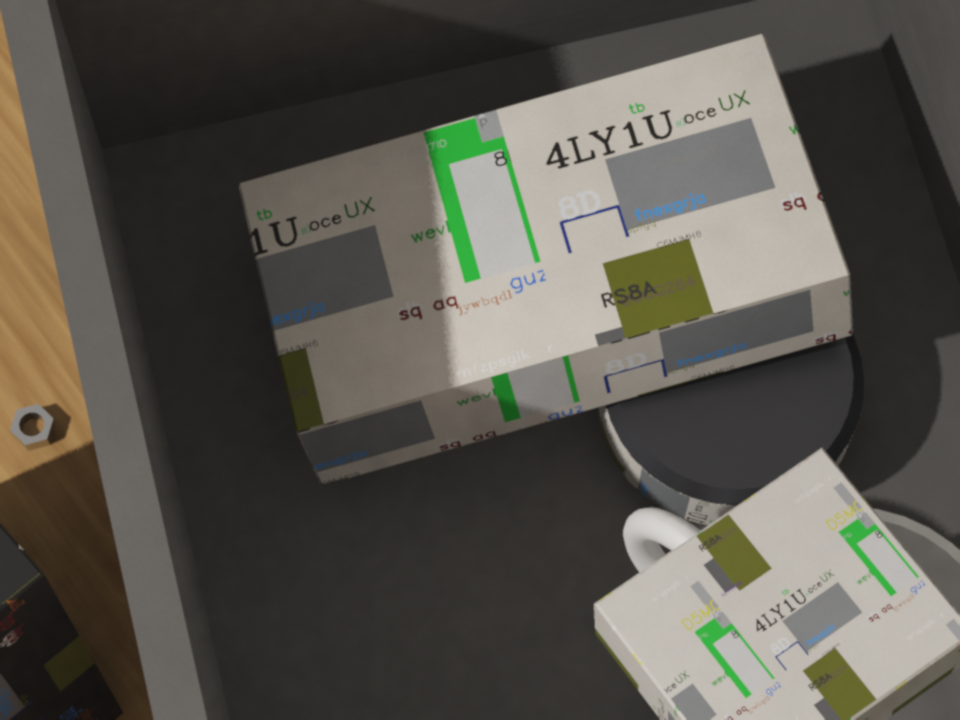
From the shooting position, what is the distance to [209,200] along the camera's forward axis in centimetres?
94.4

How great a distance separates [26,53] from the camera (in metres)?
0.778

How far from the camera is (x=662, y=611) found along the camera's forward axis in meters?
0.767

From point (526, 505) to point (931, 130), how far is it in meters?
0.186

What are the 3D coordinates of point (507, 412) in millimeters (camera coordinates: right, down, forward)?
(9, 17, 868)

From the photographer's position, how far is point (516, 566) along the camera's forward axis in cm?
90.2

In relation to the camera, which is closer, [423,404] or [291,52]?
[423,404]

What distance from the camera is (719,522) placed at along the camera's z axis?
777 millimetres

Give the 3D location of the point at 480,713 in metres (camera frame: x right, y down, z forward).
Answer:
(0.000, 0.114, 0.886)

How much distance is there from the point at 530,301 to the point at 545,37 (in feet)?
0.449

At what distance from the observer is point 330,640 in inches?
35.18

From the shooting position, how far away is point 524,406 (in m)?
0.868

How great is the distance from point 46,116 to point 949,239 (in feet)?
1.069

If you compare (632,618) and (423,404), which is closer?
(632,618)

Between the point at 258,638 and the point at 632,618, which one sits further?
the point at 258,638

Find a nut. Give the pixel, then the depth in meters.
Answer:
(27, 416), 0.917 meters

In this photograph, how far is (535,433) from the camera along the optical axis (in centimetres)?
91.7

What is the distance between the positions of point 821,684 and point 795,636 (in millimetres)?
15
